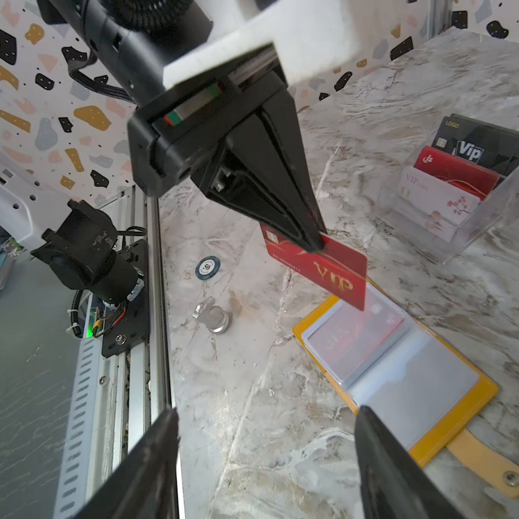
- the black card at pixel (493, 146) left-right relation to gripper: right
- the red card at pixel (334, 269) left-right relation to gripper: right
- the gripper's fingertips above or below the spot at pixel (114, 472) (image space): above
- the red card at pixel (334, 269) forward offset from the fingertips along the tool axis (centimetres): 9.4
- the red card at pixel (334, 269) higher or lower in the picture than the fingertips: higher
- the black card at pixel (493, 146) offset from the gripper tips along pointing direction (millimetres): 257
